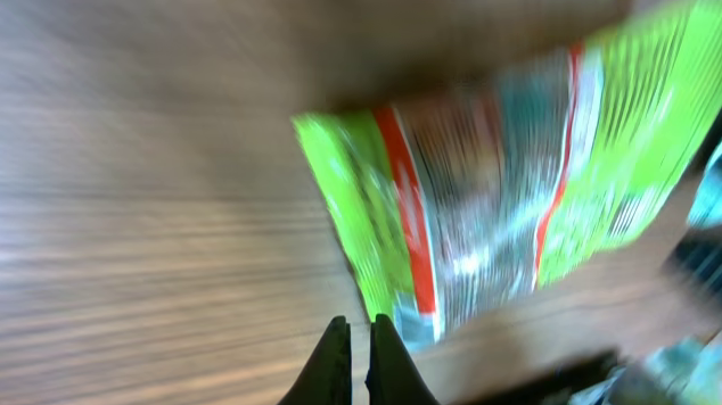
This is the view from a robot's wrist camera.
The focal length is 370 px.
Q: Does the surface at (160, 120) lie beyond 4 cm of the camera? Write 1 for yes and 0 for no.
A: 1
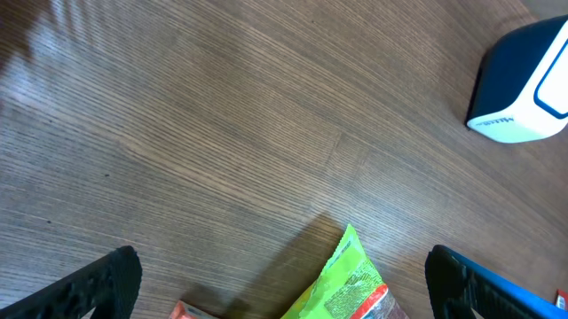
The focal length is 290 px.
Q: Does the surface at (128, 58) lie beyond 28 cm of the camera? Write 1 for yes and 0 for no.
A: 0
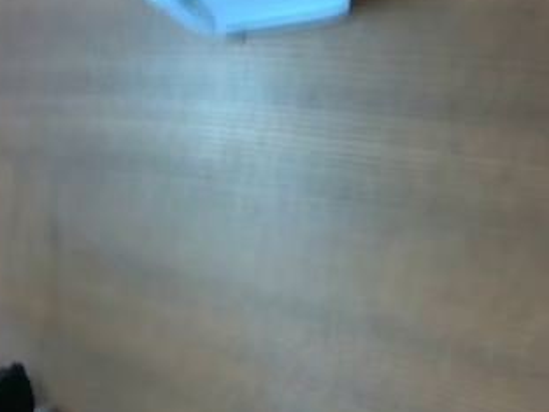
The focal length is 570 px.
Q: Does the surface at (313, 218) lie beyond 60 cm of the camera? Write 1 for yes and 0 for no.
A: 0
